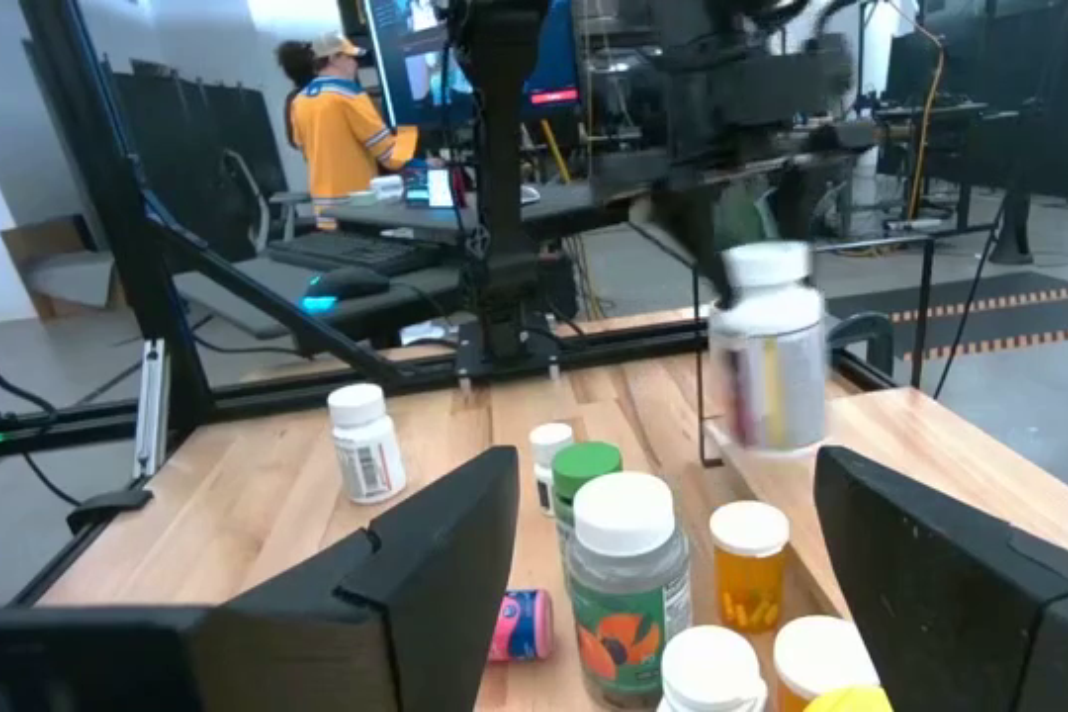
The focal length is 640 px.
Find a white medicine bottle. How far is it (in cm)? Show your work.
Location: (374, 477)
Opposite edges: (351, 387), (380, 500)
Size in pixels = sqrt((380 - 351)^2 + (500 - 387)^2) = 117 px
True size: about 9.9 cm
Depth = focal length * true size / size in pixels = 640 * 9.9 / 117 = 54.2 cm
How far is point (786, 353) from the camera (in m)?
0.379
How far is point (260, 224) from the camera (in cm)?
389.5
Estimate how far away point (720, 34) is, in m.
0.376
